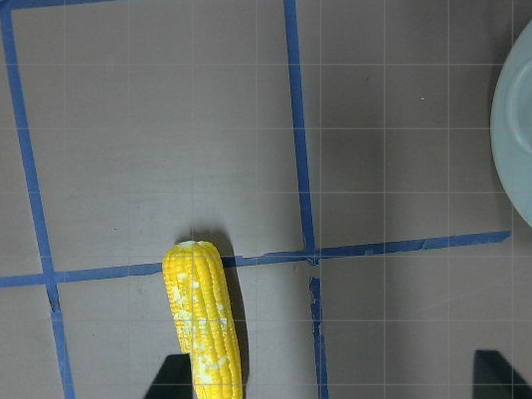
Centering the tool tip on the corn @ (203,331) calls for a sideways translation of 9 centimeters to the left.
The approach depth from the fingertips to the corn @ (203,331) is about 21 centimeters.
